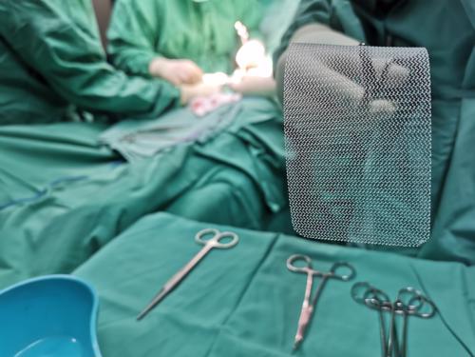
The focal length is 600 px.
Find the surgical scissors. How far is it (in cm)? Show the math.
Position in the image: (209, 245)
Edges: (137, 317), (230, 231)
Apparent size = sqrt((230 - 137)**2 + (317 - 231)**2) = 127 px
Actual size ~ 14.7 cm
Distance = focal length * actual size / apparent size = 600 * 14.7 / 127 = 69.4 cm
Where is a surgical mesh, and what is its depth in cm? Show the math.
Position in the image: (358, 142)
Edges: (347, 47), (370, 243)
Apparent size = sqrt((370 - 347)**2 + (243 - 47)**2) = 197 px
Actual size ~ 16.0 cm
Distance = focal length * actual size / apparent size = 600 * 16.0 / 197 = 48.7 cm
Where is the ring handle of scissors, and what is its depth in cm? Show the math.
Position in the image: (217, 238)
Edges: (195, 235), (238, 240)
Apparent size = sqrt((238 - 195)**2 + (240 - 235)**2) = 43 px
Actual size ~ 5.2 cm
Distance = focal length * actual size / apparent size = 600 * 5.2 / 43 = 72.6 cm
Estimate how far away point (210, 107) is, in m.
1.038
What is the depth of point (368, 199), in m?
0.489
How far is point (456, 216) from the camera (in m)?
0.666
